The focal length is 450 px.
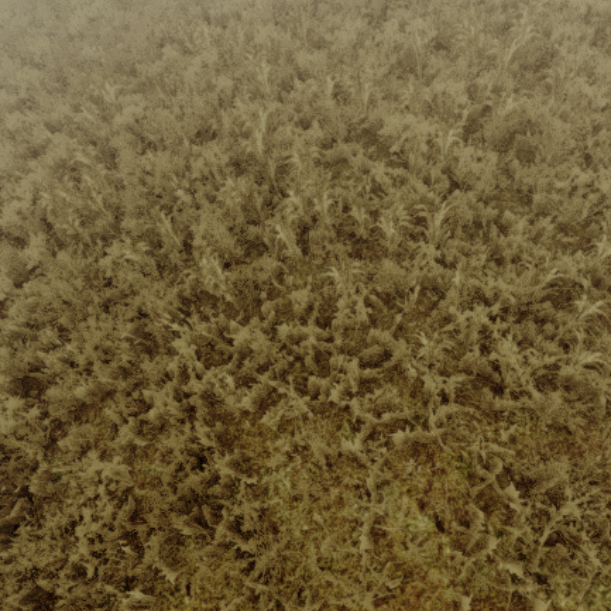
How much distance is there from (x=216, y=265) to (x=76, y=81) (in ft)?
17.4

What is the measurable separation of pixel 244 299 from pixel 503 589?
343 centimetres

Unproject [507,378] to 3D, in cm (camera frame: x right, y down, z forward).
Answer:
(167, 59, 389)

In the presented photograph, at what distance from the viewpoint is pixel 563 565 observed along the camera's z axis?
12.1 ft

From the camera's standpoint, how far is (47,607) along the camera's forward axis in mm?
4254

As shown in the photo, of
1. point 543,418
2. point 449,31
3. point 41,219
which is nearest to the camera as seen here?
point 543,418

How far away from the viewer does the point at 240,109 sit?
5971 millimetres

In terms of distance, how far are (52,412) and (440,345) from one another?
4.09m

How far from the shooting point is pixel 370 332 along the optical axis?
14.8 ft

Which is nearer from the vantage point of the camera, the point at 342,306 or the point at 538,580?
the point at 538,580

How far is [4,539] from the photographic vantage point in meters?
4.43

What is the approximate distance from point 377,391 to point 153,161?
3938 mm

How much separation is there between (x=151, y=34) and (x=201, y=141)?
3276mm

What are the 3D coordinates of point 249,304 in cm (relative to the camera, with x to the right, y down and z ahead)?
(-67, -4, 525)

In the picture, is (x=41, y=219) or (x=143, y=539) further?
(x=41, y=219)

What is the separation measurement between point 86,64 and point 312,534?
8588 millimetres

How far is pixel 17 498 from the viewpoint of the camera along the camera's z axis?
4.53 metres

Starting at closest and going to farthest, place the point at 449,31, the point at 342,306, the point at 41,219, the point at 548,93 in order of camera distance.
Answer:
the point at 342,306 → the point at 548,93 → the point at 449,31 → the point at 41,219

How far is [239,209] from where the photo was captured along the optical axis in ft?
17.9

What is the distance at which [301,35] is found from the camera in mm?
6731

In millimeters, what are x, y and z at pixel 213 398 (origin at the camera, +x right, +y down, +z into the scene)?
(-977, 958, 4823)

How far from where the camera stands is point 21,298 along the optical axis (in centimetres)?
570

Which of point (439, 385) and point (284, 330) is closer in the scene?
point (439, 385)
